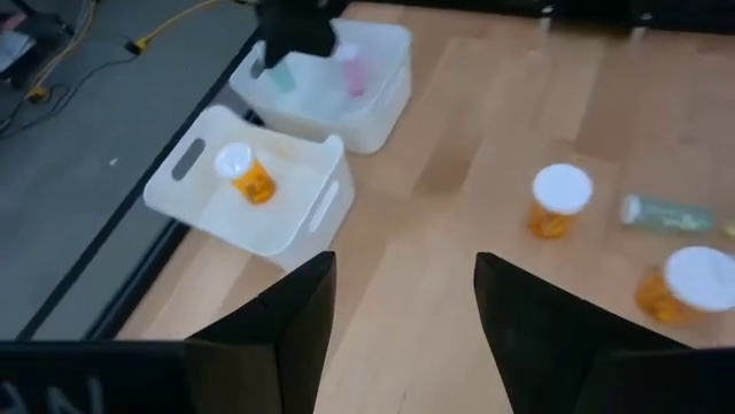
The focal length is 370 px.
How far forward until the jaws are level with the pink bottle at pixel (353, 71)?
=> 0.405 metres or so.
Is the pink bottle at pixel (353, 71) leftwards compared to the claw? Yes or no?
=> yes
